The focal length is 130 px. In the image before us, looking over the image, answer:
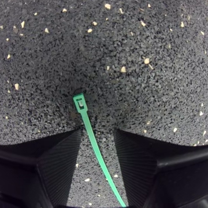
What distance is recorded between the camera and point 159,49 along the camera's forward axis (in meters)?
0.100

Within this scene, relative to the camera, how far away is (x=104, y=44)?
0.096 metres

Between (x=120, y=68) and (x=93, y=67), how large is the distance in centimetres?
2.2

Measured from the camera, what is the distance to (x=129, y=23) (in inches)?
3.63

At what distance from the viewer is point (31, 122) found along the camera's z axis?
0.110m

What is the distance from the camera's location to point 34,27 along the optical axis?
8.7 cm

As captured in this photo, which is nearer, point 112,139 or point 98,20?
point 98,20

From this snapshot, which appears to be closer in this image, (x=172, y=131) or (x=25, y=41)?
(x=25, y=41)

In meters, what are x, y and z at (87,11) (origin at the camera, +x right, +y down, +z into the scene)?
(-0.013, -0.075, 0.087)

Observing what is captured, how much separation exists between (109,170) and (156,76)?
107 millimetres

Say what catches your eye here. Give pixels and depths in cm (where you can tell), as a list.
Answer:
- straight green cable tie [91,139]
- black mat [104,52]: 9.8 cm

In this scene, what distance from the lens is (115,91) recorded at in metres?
0.107

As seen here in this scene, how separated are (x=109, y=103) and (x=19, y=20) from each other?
0.371ft

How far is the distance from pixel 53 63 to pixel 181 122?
0.445ft

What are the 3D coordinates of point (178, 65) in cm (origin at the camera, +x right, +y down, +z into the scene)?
(6.9, -3.5, 10.4)

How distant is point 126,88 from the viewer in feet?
0.351

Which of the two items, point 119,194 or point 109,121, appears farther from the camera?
point 119,194

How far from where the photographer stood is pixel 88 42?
95mm
